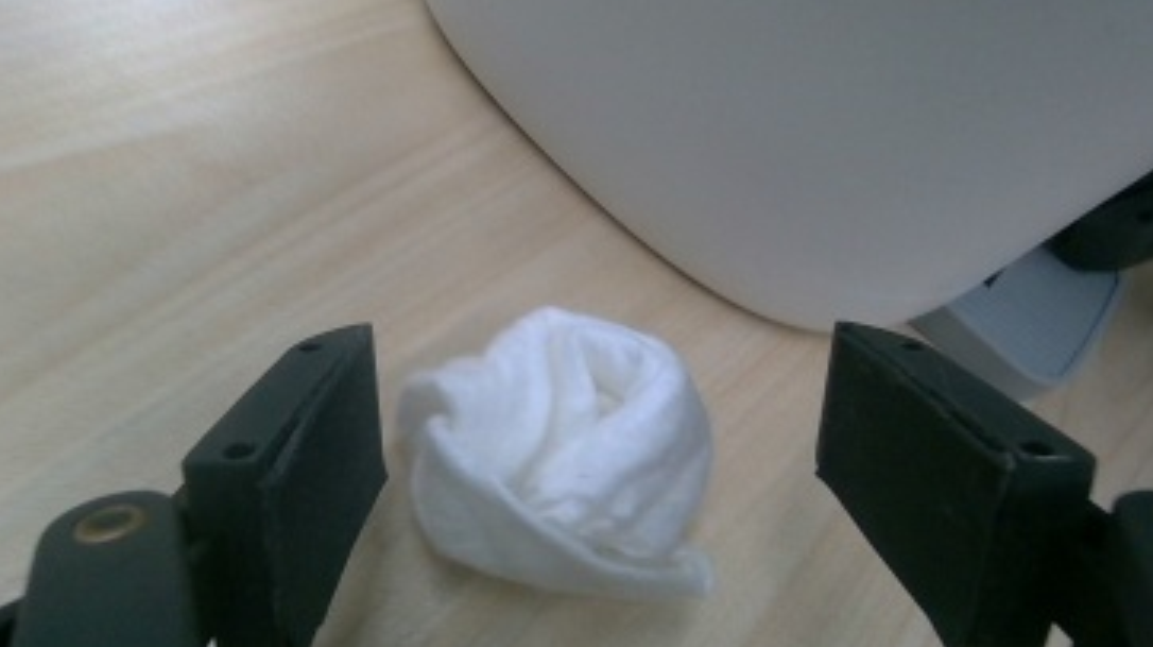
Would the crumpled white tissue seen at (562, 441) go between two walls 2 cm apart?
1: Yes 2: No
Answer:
2
